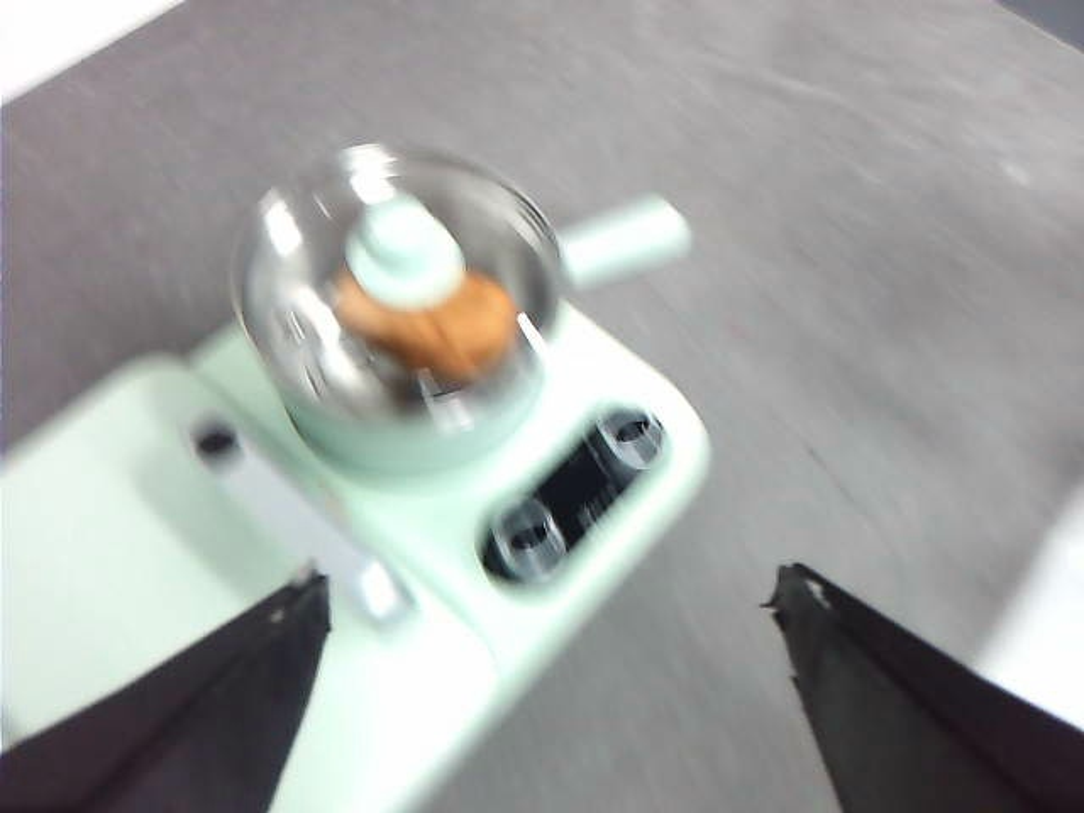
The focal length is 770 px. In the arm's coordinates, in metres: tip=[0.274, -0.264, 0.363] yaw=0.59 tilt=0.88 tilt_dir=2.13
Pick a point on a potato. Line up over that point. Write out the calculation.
Potato: at (424, 322)
Spot straight below the gripper: (534, 773)
Error right in the picture ≈ -0.055 m
Error up in the picture ≈ 0.177 m
Picture right, in the arm's axes = (cos(yaw), sin(yaw)) = (cos(0.59), sin(0.59)) = (0.831, 0.556)
Picture up, in the arm's axes = (-sin(yaw), cos(yaw)) = (-0.556, 0.831)
Move = error right * picture right + error up * picture up = -0.055 * (0.831, 0.556) + 0.177 * (-0.556, 0.831) = (-0.144, 0.117) m
Goal = tip + move = (0.274, -0.264) + (-0.144, 0.117) = (0.130, -0.147) m
Distance to move = sqrt((-0.144)^2 + 0.117^2) = 0.186 m
Already lined up (within 0.02 m)? 0.186 >= 0.02, so no
